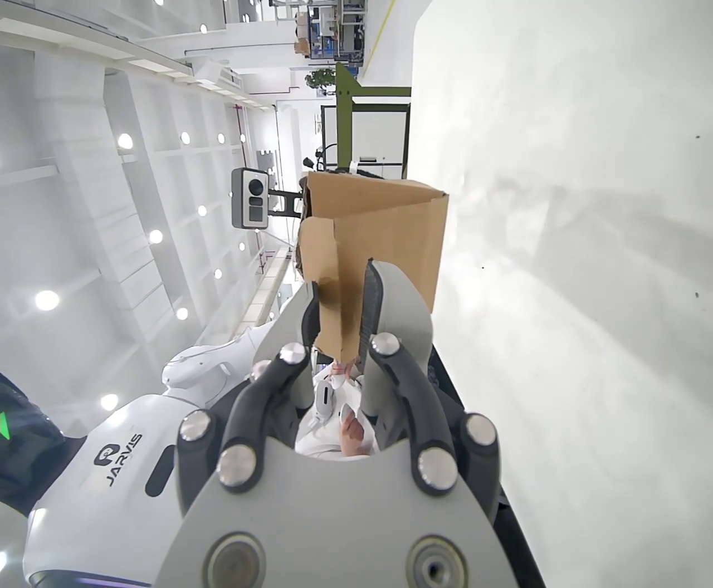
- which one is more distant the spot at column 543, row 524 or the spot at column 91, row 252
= spot at column 91, row 252
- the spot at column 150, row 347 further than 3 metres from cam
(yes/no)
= yes
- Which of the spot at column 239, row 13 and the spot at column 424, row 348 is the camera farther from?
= spot at column 239, row 13
